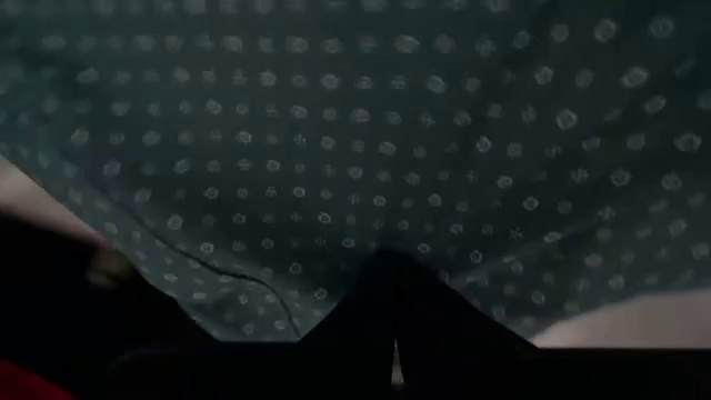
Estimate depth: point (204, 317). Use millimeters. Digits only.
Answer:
127
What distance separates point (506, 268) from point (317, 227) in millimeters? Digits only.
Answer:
58
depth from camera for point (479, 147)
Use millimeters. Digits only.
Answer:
91
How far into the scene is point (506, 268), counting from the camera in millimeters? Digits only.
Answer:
107
